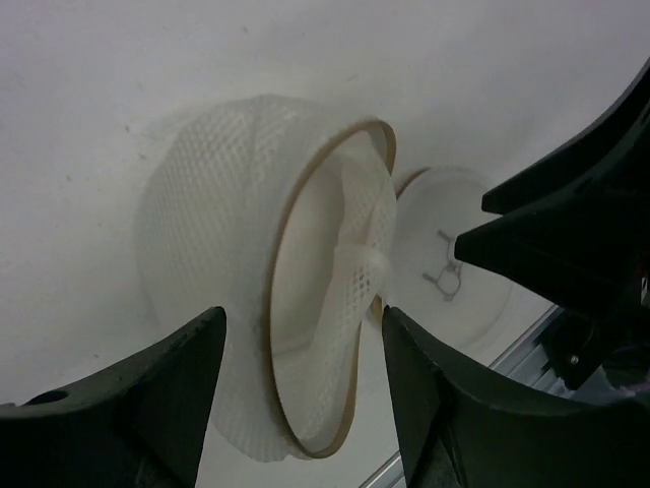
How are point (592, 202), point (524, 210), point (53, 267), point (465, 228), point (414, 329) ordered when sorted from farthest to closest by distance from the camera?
point (465, 228) → point (53, 267) → point (524, 210) → point (592, 202) → point (414, 329)

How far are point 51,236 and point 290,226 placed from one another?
0.472ft

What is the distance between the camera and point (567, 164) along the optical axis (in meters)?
0.213

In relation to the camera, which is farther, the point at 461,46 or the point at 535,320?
the point at 535,320

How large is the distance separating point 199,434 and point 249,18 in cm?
25.6

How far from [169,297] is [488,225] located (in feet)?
0.628

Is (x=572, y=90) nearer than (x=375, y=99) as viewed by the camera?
No

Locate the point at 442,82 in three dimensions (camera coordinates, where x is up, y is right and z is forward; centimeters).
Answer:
(13.5, 9.1, 32.4)

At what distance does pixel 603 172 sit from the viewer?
151 mm

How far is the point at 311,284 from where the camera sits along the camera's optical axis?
0.284m

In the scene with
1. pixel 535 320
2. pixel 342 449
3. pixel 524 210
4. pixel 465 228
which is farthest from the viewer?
pixel 535 320

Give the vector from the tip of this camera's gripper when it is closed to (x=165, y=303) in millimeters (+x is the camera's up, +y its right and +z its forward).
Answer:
(-11, -97, 100)

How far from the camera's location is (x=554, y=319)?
15.18 inches

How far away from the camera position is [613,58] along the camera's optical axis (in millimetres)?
401

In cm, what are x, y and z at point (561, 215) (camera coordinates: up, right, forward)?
(1.4, 9.9, 17.0)

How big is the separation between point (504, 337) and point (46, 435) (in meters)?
0.374

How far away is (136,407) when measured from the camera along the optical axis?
7.5 centimetres

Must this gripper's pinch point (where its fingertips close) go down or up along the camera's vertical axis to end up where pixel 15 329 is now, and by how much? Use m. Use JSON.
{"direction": "down", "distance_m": 0.023}

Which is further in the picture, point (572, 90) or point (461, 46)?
point (572, 90)

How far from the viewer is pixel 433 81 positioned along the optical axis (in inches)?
12.60

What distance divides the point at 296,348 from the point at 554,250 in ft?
0.569

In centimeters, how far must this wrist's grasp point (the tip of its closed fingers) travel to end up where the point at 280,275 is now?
13.1

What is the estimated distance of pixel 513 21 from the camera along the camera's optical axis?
0.349 metres

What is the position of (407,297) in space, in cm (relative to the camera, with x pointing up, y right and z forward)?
(-4.0, 6.2, 32.0)

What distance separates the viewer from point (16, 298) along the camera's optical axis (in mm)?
222

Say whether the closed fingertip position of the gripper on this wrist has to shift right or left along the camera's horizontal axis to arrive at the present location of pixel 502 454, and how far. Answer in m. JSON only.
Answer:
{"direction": "right", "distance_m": 0.032}

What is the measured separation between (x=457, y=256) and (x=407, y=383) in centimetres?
12.1
